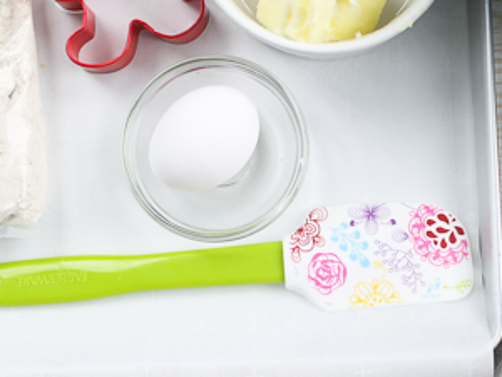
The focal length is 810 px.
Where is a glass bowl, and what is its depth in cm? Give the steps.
Position in the image: (248, 183)
Edge pixels: (215, 240), (226, 57)
Span in pixels = √((226 − 215)² + (240 − 57)²) = 183 px
Actual span ≈ 9.6 cm
Depth = focal length × actual span / span in pixels = 810 × 9.6 / 183 = 42.5 cm
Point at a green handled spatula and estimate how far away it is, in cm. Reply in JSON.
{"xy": [302, 263], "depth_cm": 40.8}
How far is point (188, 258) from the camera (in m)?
0.411
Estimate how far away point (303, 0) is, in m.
0.365
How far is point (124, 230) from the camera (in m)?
0.427
